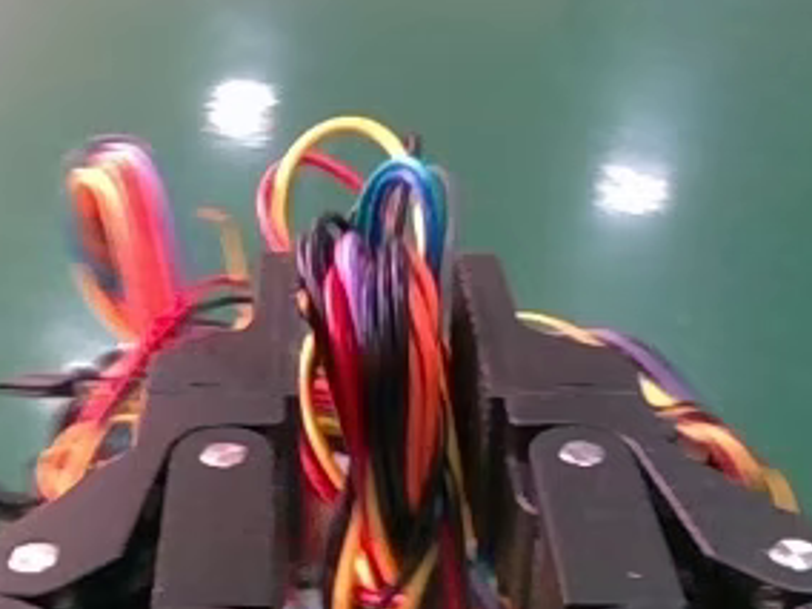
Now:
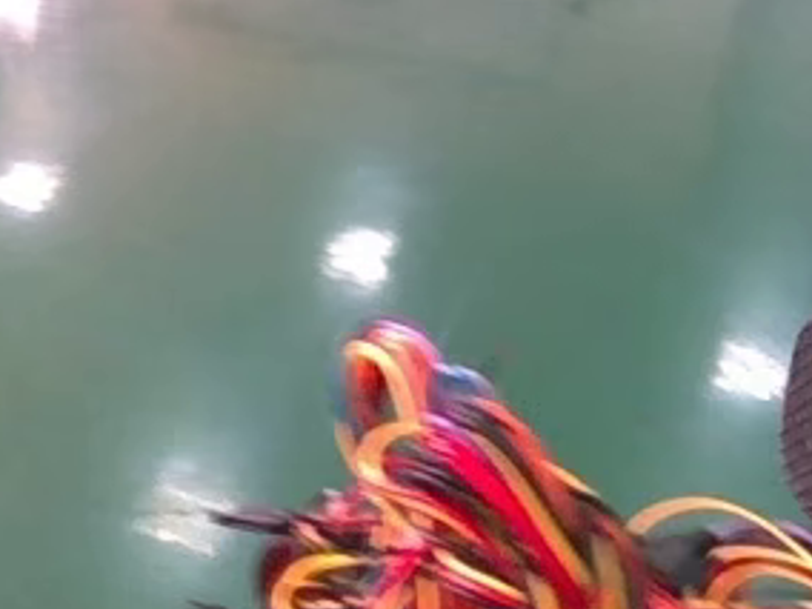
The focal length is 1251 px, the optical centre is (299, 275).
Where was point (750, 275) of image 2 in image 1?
[620, 94]
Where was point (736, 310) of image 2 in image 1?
[608, 130]
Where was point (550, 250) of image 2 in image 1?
[421, 86]
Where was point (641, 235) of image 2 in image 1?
[511, 64]
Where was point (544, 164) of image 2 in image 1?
out of view
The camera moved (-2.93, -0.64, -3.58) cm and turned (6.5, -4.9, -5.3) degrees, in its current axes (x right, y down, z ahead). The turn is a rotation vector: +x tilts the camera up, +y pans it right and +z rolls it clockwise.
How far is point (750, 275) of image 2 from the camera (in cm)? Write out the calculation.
In image 1: (620, 94)
Lens distortion: small
Corrected for the turn = (620, 94) rotated by (-6.5, 4.9, 5.3) degrees = (743, 270)
Disparity in x = 743 - 750 = -7 px, too small to triangulate
Depth by eye ≈ 241.0 cm
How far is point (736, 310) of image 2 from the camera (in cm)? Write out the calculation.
In image 1: (608, 130)
Lens distortion: small
Corrected for the turn = (608, 130) rotated by (-6.5, 4.9, 5.3) degrees = (728, 305)
Disparity in x = 728 - 736 = -8 px, too small to triangulate
Depth by eye ≈ 230.7 cm
